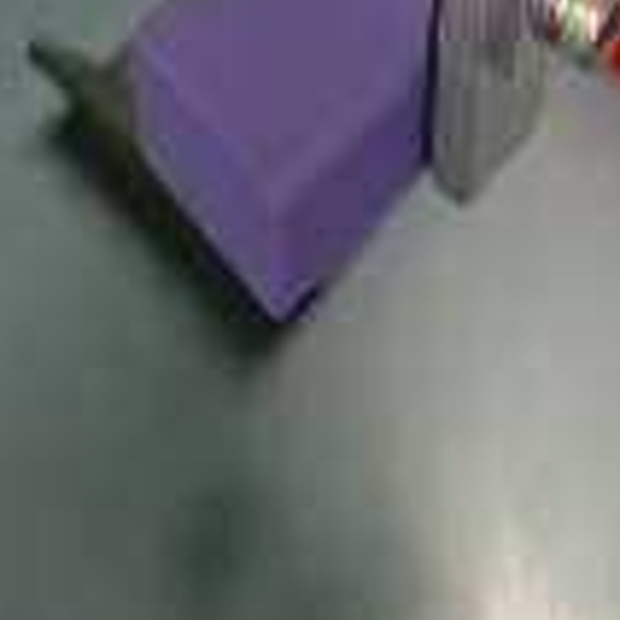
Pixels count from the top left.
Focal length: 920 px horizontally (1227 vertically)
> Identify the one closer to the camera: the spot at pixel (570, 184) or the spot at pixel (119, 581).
When the spot at pixel (570, 184) and the spot at pixel (119, 581) are compared by distance to the camera, the closer is the spot at pixel (119, 581).
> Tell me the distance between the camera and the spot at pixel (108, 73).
The photo places the spot at pixel (108, 73) at a depth of 35.5 centimeters.
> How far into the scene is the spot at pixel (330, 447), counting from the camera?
The spot at pixel (330, 447) is at a depth of 30.3 centimeters.
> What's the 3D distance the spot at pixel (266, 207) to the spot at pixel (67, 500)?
From the spot at pixel (266, 207) to the spot at pixel (67, 500) it is 19.4 centimeters.
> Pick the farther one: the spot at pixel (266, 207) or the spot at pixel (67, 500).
Comparing the spot at pixel (67, 500) and the spot at pixel (266, 207), the more distant object is the spot at pixel (67, 500).
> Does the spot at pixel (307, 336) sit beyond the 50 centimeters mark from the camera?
No
